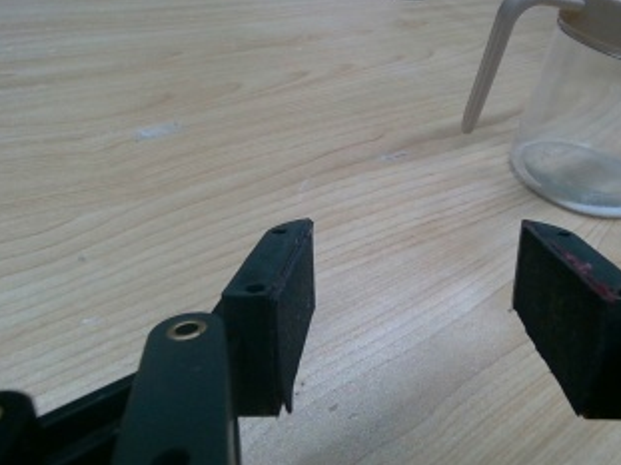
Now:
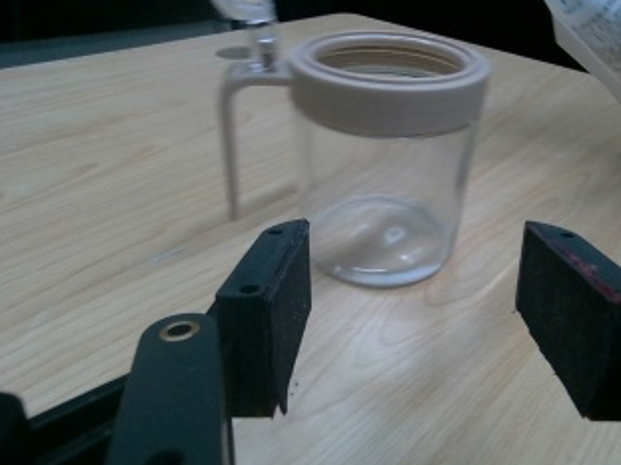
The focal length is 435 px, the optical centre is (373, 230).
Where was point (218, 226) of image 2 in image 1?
[429, 140]
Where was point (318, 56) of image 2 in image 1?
out of view
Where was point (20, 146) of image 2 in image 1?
[242, 48]
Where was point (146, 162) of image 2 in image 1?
[352, 77]
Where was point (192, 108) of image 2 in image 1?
[378, 37]
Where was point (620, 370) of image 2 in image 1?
on the gripper
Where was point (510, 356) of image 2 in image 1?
out of view
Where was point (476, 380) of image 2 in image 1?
out of view
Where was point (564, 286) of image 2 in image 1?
on the gripper
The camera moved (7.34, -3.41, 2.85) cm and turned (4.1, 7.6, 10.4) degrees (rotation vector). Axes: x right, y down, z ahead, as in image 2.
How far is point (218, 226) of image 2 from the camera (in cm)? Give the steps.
Same point in image 1: (429, 140)
Lens distortion: small
Without the rotation = (429, 140) rotated by (-4.1, -7.6, -10.4) degrees = (357, 169)
Parallax in x = 357 − 218 = 139 px
Pixels from centre = 357 − 373 = -16 px
Depth = (focal length × move right − pixels from centre × move ahead) ÷ parallax = (435 × 7.34 − (-16) × 2.85) ÷ 139 = (3192.9 − (-45.6)) ÷ 139 = 3238.5 ÷ 139 = 23.3 cm
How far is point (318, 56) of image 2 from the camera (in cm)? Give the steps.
Same point in image 1: out of view, so can't triangulate
Depth by eye ≈ 17.6 cm
